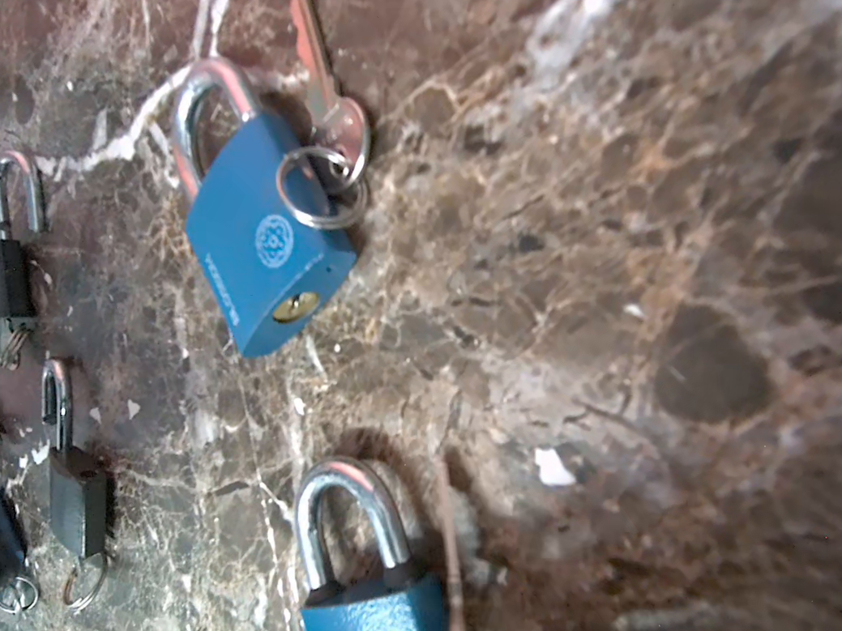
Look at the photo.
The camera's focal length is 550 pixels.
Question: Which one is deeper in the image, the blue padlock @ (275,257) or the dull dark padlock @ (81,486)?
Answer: the dull dark padlock

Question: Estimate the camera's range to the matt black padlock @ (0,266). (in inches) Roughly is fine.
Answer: 8 in

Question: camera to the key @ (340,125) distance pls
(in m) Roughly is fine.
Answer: 0.11 m

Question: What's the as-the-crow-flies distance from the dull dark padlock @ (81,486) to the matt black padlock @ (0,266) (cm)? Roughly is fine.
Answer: 9 cm

